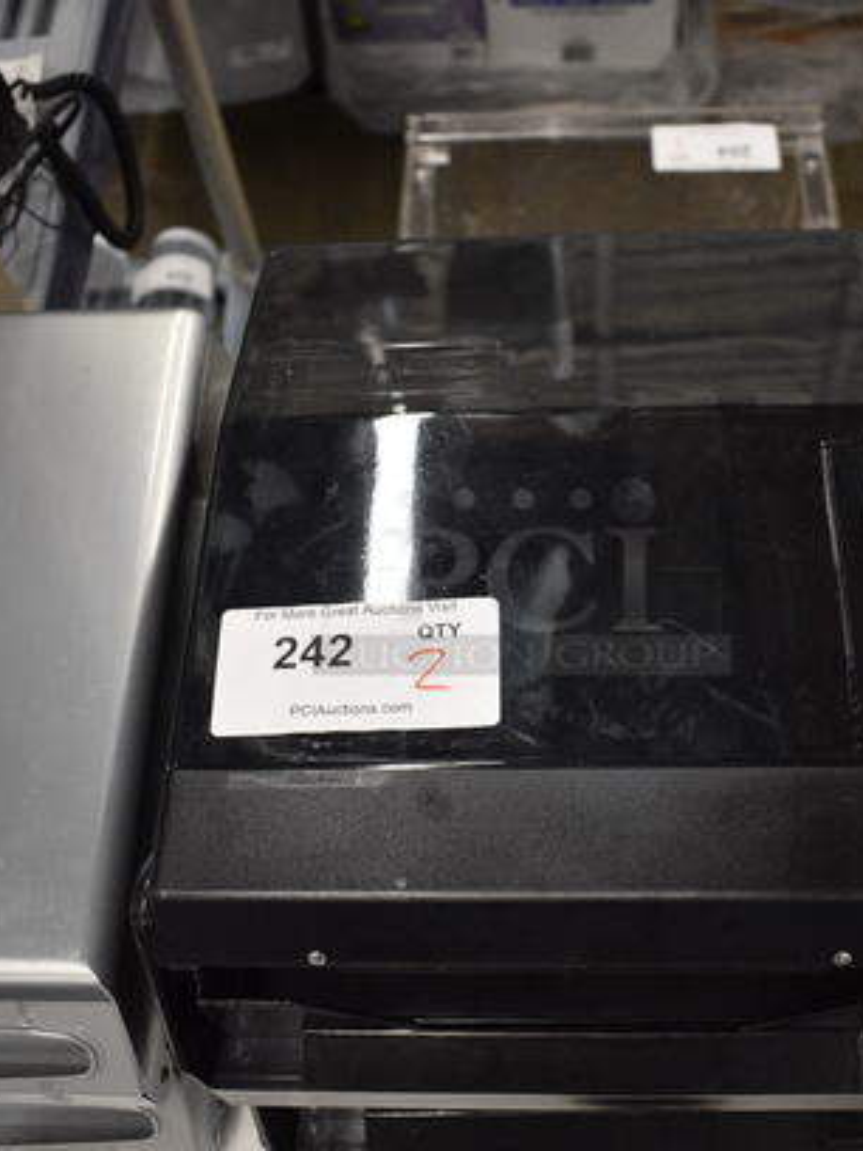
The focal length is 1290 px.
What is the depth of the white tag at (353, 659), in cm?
46.0
